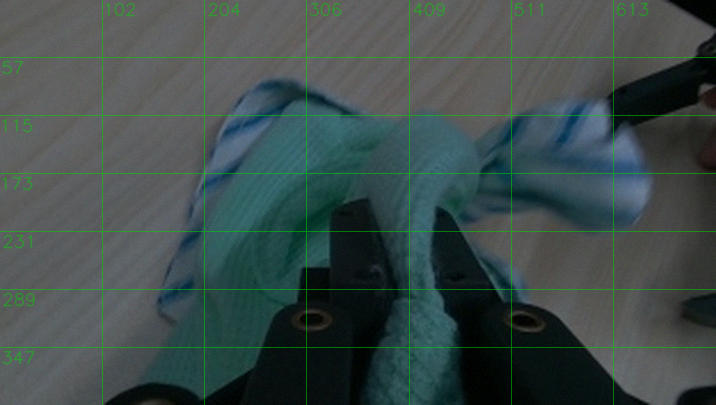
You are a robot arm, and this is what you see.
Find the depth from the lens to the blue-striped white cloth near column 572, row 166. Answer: 0.120 m
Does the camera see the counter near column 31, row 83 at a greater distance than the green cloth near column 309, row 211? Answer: yes
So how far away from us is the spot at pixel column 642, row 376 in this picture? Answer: 0.181 m
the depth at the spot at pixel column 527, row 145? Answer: 0.130 m
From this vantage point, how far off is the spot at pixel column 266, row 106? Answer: 0.187 m
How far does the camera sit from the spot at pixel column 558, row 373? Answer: 0.061 m
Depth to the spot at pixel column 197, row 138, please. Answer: 0.186 m
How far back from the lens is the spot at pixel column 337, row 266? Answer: 0.085 m
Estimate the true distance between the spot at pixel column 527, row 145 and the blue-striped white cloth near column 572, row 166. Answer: 0.014 m
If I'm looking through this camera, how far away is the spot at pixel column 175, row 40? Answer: 0.207 m
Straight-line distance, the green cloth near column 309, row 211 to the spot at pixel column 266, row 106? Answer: 0.055 m
